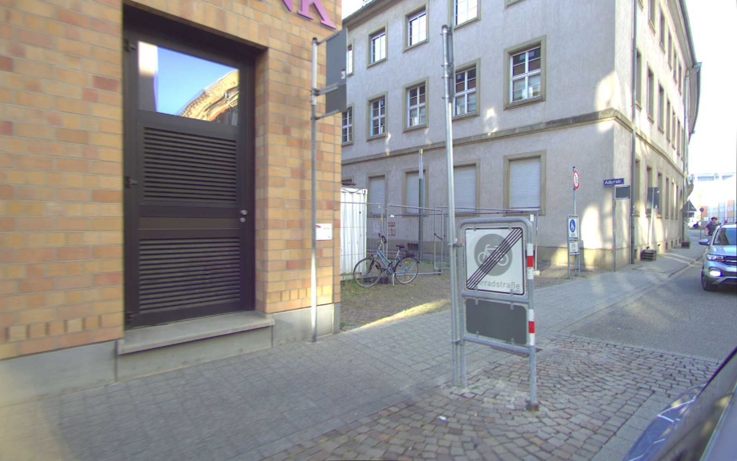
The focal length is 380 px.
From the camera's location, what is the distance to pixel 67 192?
3366 millimetres

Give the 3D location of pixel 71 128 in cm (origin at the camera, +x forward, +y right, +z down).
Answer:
(339, -260, -84)

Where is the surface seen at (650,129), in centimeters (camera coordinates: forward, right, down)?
(1675, 1264, -410)

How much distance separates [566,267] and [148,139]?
13219 millimetres

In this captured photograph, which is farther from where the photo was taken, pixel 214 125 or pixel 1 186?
pixel 214 125

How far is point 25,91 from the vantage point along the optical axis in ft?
10.4

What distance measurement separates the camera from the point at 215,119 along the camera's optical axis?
4.57 meters

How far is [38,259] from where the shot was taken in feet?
10.6

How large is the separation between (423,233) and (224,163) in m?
12.1

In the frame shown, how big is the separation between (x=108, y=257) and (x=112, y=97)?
4.77 ft

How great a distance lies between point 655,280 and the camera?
34.0 ft

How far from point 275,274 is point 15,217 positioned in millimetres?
2450

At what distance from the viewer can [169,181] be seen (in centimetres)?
425

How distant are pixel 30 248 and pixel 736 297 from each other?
1161 centimetres

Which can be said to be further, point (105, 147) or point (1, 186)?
point (105, 147)

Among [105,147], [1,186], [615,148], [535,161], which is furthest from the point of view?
[535,161]

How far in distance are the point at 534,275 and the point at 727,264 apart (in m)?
4.08

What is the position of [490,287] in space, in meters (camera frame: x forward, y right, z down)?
(8.88, 2.96, 1.38)

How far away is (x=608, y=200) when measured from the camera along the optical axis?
42.4 ft

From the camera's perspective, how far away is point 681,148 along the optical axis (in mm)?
24833

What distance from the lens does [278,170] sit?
472 cm

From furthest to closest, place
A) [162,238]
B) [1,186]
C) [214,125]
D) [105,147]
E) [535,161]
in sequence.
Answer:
[535,161]
[214,125]
[162,238]
[105,147]
[1,186]

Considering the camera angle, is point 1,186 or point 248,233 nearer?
point 1,186
